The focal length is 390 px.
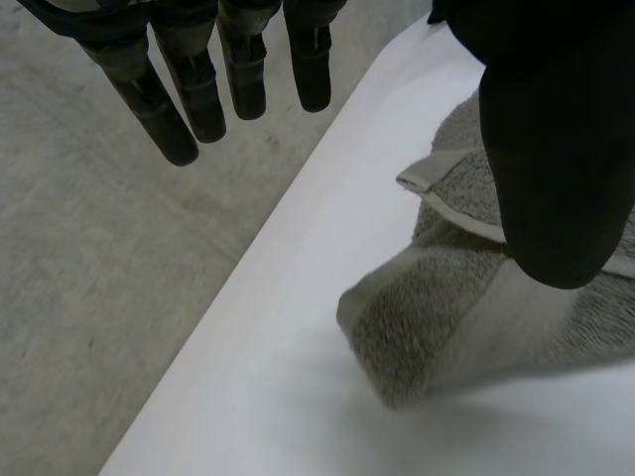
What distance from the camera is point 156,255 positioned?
54.9 centimetres

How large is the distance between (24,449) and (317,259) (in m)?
0.389

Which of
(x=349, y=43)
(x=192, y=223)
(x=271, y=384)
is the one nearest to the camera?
(x=271, y=384)

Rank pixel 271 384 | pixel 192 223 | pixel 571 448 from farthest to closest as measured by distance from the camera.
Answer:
pixel 192 223, pixel 271 384, pixel 571 448

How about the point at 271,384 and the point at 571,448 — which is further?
the point at 271,384

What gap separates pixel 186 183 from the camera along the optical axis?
1.938 ft

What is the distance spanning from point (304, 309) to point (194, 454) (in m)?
0.158

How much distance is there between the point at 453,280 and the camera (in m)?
0.201

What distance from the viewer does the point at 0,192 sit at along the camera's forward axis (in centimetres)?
45.2

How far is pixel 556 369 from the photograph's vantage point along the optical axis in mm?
166

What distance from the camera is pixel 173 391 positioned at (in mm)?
469

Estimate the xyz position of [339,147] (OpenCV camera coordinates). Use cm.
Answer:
(3.5, -15.4, 63.6)

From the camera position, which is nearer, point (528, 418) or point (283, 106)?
point (528, 418)

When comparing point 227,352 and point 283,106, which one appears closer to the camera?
point 227,352

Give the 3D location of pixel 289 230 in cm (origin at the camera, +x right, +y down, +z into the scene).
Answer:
(-4.1, -1.5, 54.5)

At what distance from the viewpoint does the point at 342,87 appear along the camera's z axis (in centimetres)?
82.5

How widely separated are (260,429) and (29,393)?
1.050ft

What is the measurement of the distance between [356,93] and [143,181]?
465mm

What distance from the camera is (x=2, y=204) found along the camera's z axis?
1.479 ft

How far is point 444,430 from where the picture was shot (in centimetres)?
18.8

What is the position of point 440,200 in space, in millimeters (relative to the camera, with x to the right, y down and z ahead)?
(78, -26, 249)

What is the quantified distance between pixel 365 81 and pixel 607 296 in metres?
0.743

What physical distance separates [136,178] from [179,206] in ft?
0.229
